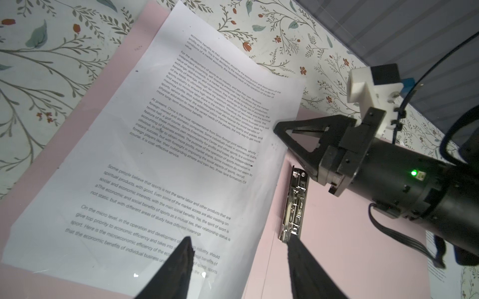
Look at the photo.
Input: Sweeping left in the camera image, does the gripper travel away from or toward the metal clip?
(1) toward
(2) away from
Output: (2)
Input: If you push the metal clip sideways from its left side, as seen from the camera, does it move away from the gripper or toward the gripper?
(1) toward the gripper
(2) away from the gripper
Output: (2)
